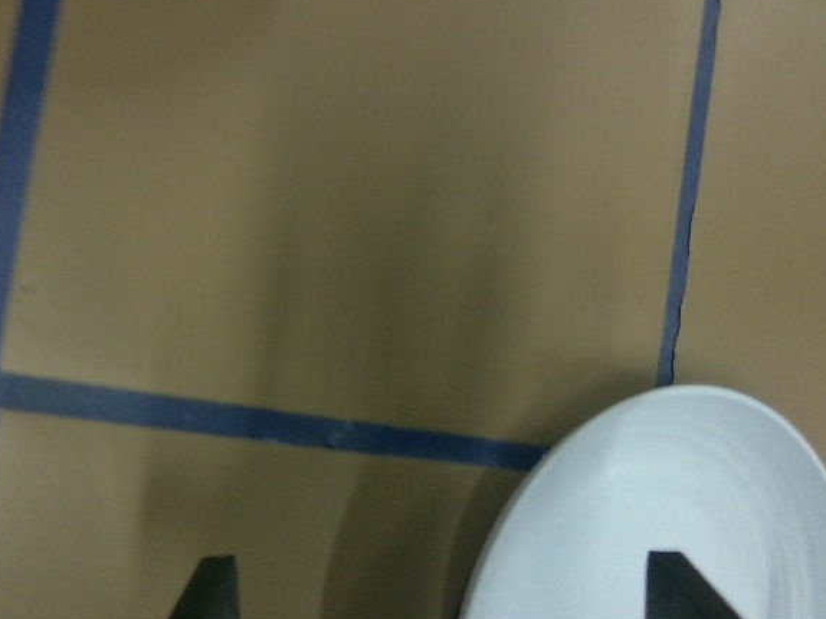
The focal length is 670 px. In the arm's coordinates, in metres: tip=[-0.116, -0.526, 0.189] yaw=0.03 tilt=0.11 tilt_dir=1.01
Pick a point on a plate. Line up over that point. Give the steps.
Plate: at (692, 470)
Spot straight below the gripper: (410, 492)
Gap right in the image ≈ 0.116 m
Gap up in the image ≈ -0.003 m
Image right, in the arm's axes = (cos(yaw), sin(yaw)) = (cos(0.03), sin(0.03)) = (1.000, 0.030)
Image up, in the arm's axes = (-sin(yaw), cos(yaw)) = (-0.030, 1.000)
Move = gap right * image right + gap up * image up = 0.116 * (1.000, 0.030) + (-0.003) * (-0.030, 1.000) = (0.116, 0.000) m
New position = tip + move = (-0.116, -0.526) + (0.116, 0.000) = (0.000, -0.526) m
Length of the move = sqrt(0.116^2 + 0.000^2) = 0.116 m
Lined up before the move (within 0.02 m)? 0.116 >= 0.02, so no
